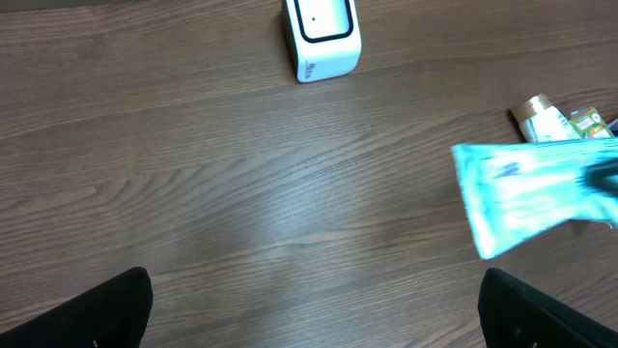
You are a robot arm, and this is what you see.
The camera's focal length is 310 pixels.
The teal packet is how far from the camera? Reply in plain English. Answer: I'd say 9.4 inches.
Does the teal packet sit on the left-hand side of the gripper in this picture? Answer: no
